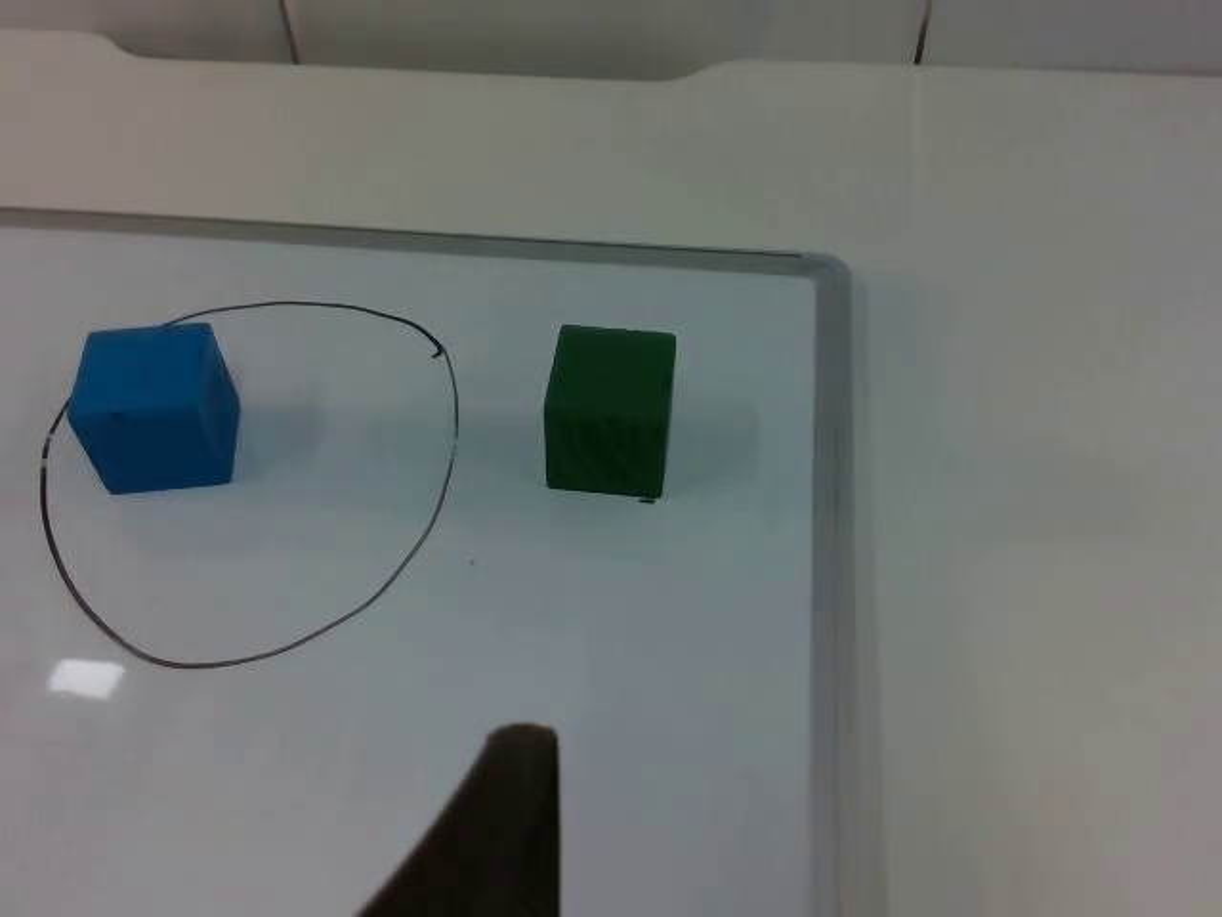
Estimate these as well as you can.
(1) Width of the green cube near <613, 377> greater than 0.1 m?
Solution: nope
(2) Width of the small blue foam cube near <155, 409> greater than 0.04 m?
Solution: yep
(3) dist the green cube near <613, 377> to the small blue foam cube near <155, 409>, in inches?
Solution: About 7.0 in apart.
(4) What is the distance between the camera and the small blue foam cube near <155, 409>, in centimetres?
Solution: 45.5 cm.
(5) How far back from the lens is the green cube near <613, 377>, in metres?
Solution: Somewhere near 0.460 m.
